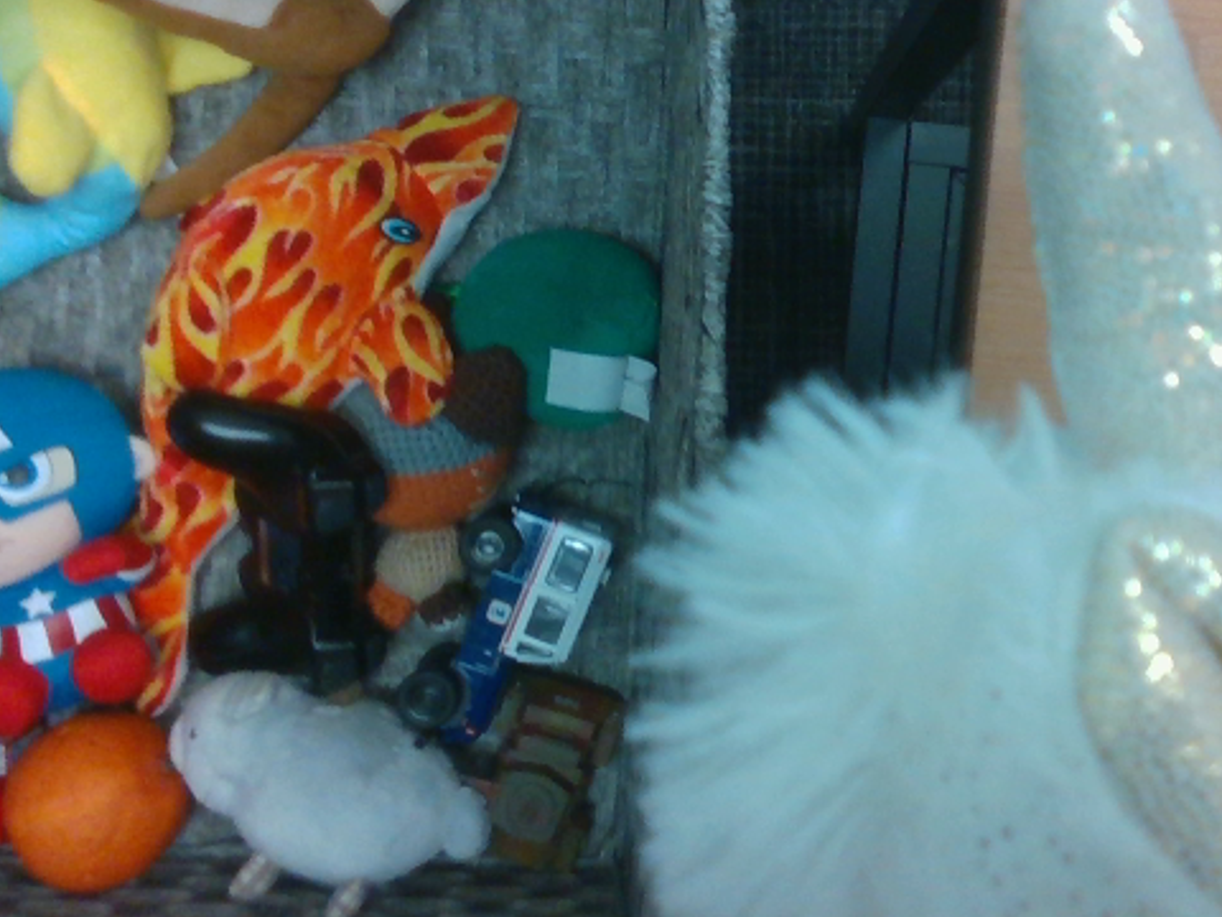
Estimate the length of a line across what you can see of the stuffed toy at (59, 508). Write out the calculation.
Real span: about 14.7 cm
Endpoints: (59, 373), (59, 711)
Span in pixels = 711 - 373 = 338 px
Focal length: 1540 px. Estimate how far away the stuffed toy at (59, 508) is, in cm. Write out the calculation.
Distance = focal length * real span / span in pixels = 1540 * 14.7 / 338 = 67.0 cm
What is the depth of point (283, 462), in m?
0.64
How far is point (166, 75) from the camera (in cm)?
69.7
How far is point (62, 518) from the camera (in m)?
0.66
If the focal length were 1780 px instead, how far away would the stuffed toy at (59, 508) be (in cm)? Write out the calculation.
Distance = focal length * real span / span in pixels = 1780 * 14.7 / 338 = 77.4 cm
